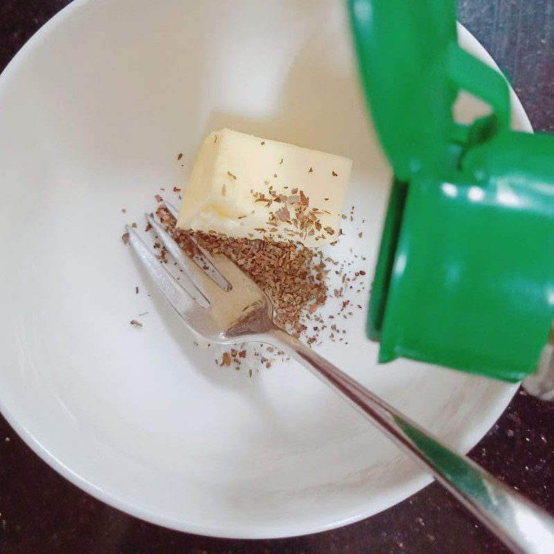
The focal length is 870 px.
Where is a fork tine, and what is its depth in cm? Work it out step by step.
Position in the image: (181, 263)
Opposite edges: (147, 213), (207, 307)
Span in pixels = sqrt((207 - 147)**2 + (307 - 213)**2) = 112 px
Actual span ~ 2.6 cm
Depth = focal length * actual span / span in pixels = 870 * 2.6 / 112 = 20.2 cm
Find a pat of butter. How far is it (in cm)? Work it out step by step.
Position in the image: (264, 190)
Opposite edges: (188, 184), (343, 197)
Span in pixels = sqrt((343 - 188)**2 + (197 - 184)**2) = 156 px
Actual span ~ 3.6 cm
Depth = focal length * actual span / span in pixels = 870 * 3.6 / 156 = 20.1 cm
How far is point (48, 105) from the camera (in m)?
0.190
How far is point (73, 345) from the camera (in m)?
0.197
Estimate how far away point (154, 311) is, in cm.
21.0
